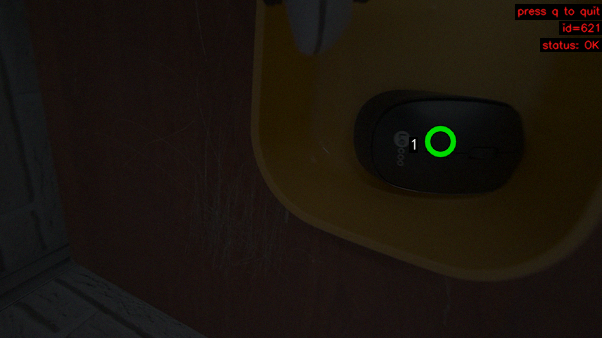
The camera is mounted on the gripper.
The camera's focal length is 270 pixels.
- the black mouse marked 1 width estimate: 0.055m
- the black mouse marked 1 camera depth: 0.154m
